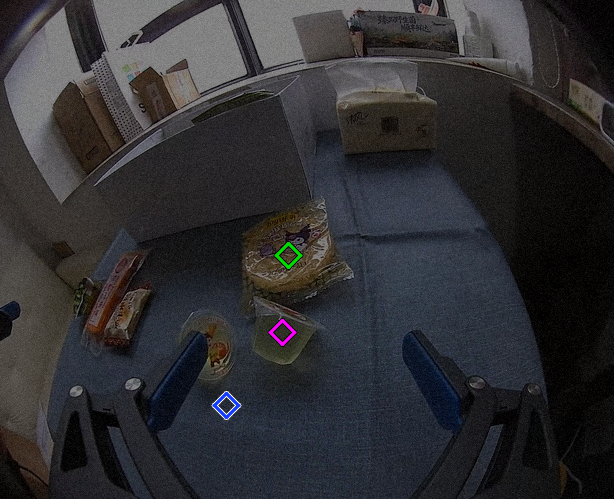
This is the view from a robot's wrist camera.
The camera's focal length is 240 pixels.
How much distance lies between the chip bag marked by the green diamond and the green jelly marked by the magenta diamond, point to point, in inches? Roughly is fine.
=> The estimated distance from the green jelly marked by the magenta diamond to the chip bag marked by the green diamond is 3 inches.
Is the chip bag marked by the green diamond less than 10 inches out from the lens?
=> Yes.
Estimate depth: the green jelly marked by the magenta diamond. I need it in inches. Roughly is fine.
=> From where the picture was taken, the green jelly marked by the magenta diamond is about 5 inches away.
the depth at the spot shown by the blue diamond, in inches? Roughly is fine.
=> The spot shown by the blue diamond lies at roughly 5 inches from the camera.
